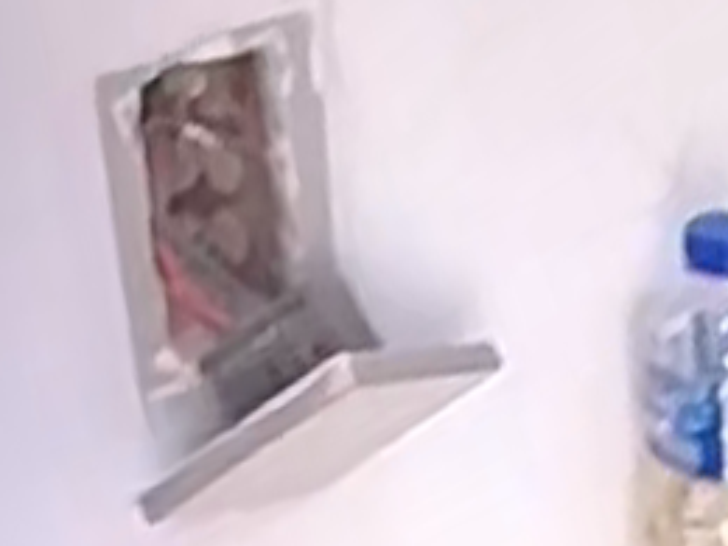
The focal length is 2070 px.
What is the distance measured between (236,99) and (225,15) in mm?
76

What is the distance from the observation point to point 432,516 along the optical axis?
2.780 feet

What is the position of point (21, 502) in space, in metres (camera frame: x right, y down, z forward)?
(-0.108, 0.072, 0.646)

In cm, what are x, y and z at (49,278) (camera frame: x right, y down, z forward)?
(-9.6, 0.2, 62.5)

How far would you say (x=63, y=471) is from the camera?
0.660m

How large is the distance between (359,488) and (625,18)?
24.3cm

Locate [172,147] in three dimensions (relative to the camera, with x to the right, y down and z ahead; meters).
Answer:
(-0.075, -0.049, 0.801)

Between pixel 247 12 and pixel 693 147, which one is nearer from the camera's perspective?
pixel 247 12

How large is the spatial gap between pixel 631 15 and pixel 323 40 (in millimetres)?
168

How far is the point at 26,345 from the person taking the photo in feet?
1.966

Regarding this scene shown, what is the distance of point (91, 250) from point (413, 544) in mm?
213

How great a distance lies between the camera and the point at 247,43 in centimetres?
76.0

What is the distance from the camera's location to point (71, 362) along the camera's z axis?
2.156ft

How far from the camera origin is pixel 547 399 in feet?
2.894

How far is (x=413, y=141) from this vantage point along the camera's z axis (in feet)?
2.805

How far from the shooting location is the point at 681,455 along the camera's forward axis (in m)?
0.818

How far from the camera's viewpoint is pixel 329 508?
31.37 inches

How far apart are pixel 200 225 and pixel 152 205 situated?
0.197 ft

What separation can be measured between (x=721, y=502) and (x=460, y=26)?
0.218 m
